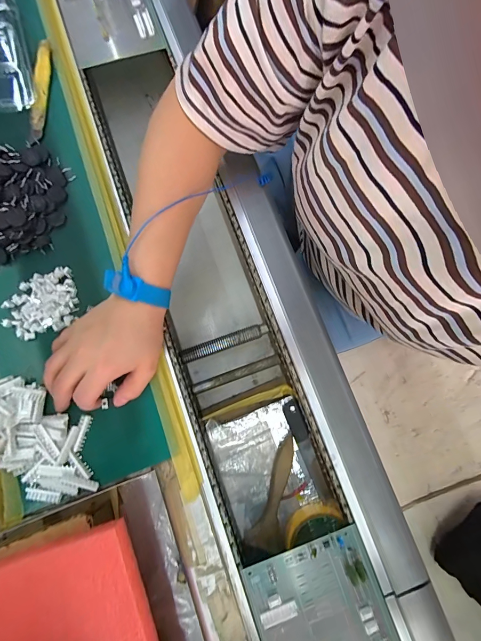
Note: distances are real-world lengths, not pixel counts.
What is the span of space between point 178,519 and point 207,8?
0.735 m

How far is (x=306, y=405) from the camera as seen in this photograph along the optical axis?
1.116 ft

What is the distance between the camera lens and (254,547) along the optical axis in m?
0.370

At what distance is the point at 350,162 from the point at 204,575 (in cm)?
38.2

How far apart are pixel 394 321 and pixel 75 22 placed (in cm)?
56.4

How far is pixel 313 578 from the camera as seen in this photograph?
30.6 cm

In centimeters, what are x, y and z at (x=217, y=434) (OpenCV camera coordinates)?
(-3.0, 14.9, 41.0)

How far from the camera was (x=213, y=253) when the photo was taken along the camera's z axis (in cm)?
48.2

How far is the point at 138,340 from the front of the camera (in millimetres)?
295

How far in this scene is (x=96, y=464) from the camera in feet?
1.043

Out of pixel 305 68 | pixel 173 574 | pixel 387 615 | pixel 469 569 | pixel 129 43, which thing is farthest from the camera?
pixel 469 569

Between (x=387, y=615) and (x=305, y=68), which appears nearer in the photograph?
(x=305, y=68)

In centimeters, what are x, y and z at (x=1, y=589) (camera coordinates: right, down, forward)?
(-20.0, 22.5, 26.4)

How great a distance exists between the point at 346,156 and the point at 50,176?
0.331 meters

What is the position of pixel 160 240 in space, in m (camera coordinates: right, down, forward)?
(-0.078, -0.077, 0.305)

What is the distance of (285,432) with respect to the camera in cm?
41.1

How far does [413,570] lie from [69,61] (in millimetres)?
709

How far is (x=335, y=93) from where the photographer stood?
0.770ft

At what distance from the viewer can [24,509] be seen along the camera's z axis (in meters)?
0.309

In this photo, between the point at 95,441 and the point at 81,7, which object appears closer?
the point at 95,441

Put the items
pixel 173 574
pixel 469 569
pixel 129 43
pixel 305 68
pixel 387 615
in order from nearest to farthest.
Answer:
pixel 305 68
pixel 387 615
pixel 173 574
pixel 129 43
pixel 469 569

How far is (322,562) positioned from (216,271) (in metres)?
0.377

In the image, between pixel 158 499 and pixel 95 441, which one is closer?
pixel 95 441
